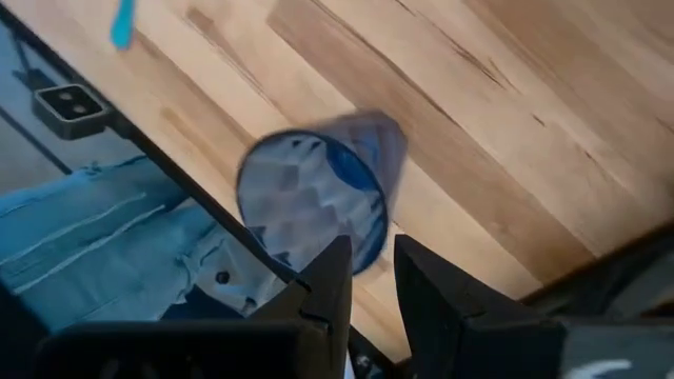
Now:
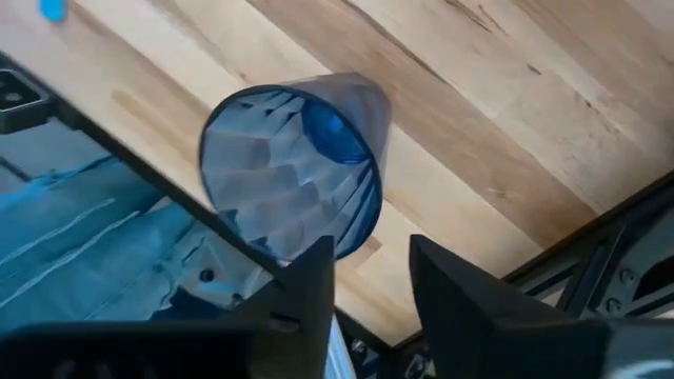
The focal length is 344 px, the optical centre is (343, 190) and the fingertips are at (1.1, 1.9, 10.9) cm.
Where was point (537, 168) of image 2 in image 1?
[539, 209]
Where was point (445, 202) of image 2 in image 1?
[452, 232]
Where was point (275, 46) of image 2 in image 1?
[306, 82]
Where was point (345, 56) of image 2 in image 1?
[368, 94]
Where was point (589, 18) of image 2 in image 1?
[590, 80]
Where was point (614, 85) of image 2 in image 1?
[613, 141]
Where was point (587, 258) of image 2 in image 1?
[581, 296]
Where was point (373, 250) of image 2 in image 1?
[382, 270]
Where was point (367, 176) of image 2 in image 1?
[377, 206]
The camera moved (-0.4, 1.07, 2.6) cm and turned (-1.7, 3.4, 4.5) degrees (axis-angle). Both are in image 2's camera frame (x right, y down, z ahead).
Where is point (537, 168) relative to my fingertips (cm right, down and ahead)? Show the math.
Match in image 1: (539, 209)
Lens distortion: small
Corrected for the turn = (539, 209) rotated by (1.7, -3.4, -4.5) degrees = (513, 184)
Shift in x = 513 - 537 = -24 px
Pixels from centre = 513 - 343 = 170 px
Depth = (focal length * move right - pixels from centre * move ahead) / shift = (344 * (-0.4) - 170 * 2.6) / (-24) = (-137.6 - 442) / (-24) = -579.6 / (-24) = 24.2 cm
Right of the camera: about 13.8 cm
Down from the camera: about -1.5 cm
From the fingertips = (right, down, depth) - fingertips = (13.8, -1.5, 24.2) - (1.1, 1.9, 10.9) = (12.7, -3.4, 13.3) cm
Between the fingers? no
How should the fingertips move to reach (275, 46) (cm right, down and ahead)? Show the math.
Match in image 1: (306, 82)
Lens distortion: small
Corrected for the turn = (306, 82) rotated by (1.7, -3.4, -4.5) degrees = (276, 74)
Shift in y = 74 - 46 = 28 px
Pixels from centre = 74 - 190 = -116 px
Depth = (focal length * move down - pixels from centre * move ahead) / shift = (344 * 1.07 - (-116) * 2.6) / 28 = (368.08 - (-301.6)) / 28 = 669.68 / 28 = 23.9 cm
Right of the camera = (x - centre x) * depth / focal length = (275 - 343) * 23.9 / 344 = -4.7 cm
Down from the camera = (y - centre y) * depth / focal length = (46 - 190) * 23.9 / 344 = -10.0 cm
From the fingertips = (right, down, depth) - fingertips = (-4.7, -10.0, 23.9) - (1.1, 1.9, 10.9) = (-5.8, -11.9, 13.0) cm
Between the fingers? no
